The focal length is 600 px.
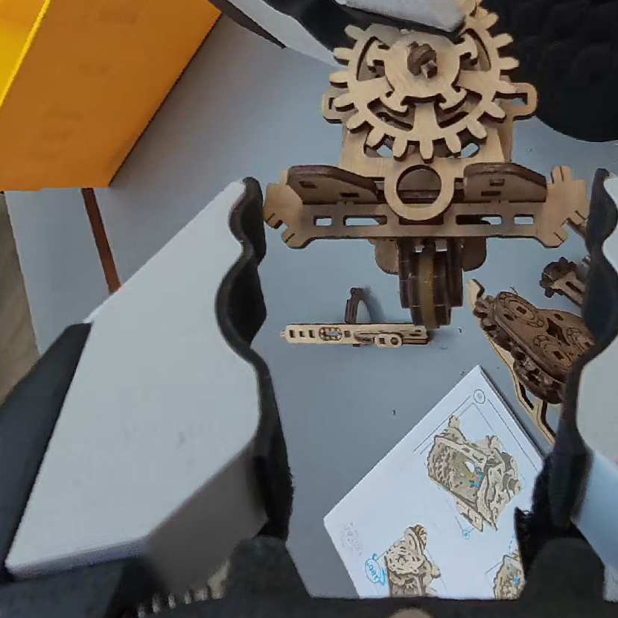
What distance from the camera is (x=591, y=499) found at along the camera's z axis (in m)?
0.07

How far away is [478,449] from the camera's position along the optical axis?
269 millimetres

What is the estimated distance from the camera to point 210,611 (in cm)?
6.0

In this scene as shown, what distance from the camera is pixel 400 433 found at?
0.31 m

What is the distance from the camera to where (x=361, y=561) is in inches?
13.02

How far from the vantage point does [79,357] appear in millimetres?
94

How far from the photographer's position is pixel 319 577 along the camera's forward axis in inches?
14.14
